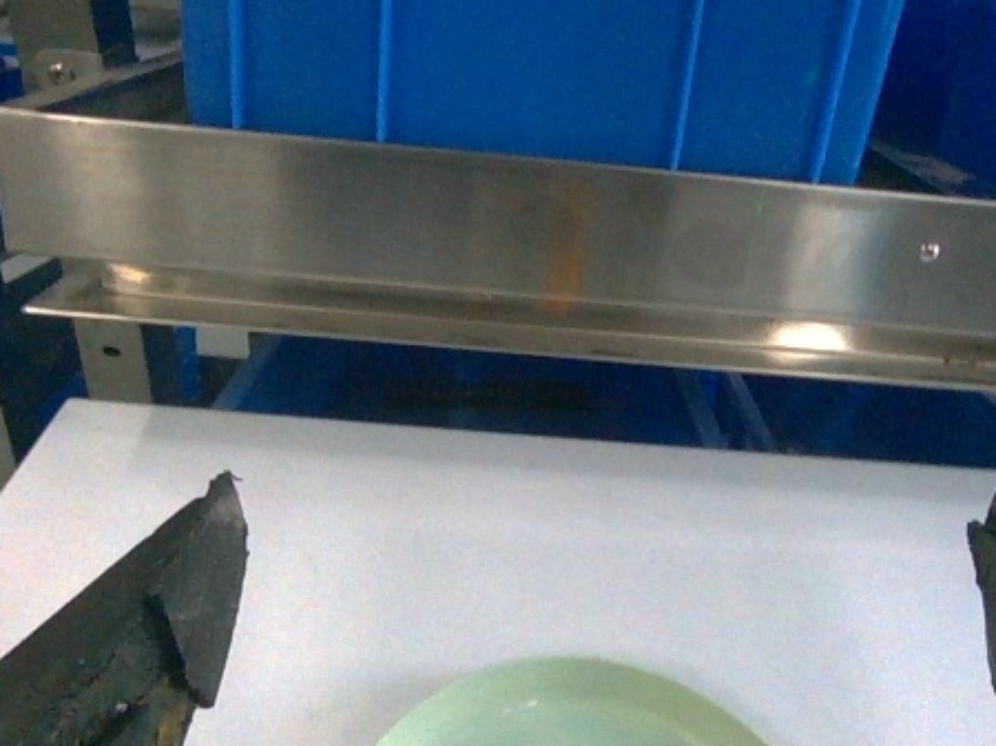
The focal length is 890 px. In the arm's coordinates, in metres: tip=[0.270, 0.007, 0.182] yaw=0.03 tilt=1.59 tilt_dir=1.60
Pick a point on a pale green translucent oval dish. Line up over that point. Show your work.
Pale green translucent oval dish: pixel (510, 740)
Where the gripper would land: below the image
Gap right in the image ≈ 0.004 m
Gap up in the image ≈ 0.150 m
Image right, in the arm's axes = (cos(yaw), sin(yaw)) = (cos(0.03), sin(0.03)) = (1.000, 0.030)
Image up, in the arm's axes = (-sin(yaw), cos(yaw)) = (-0.030, 1.000)
Move = gap right × image right + gap up × image up = 0.004 × (1.000, 0.030) + 0.150 × (-0.030, 1.000) = (0.000, 0.150) m
New position = tip + move = (0.270, 0.007) + (0.000, 0.150) = (0.270, 0.157) m
Distance to move = √(0.000² + 0.150²) = 0.150 m
Lined up before moving (within 0.02 m)? 0.150 ≥ 0.02, so no
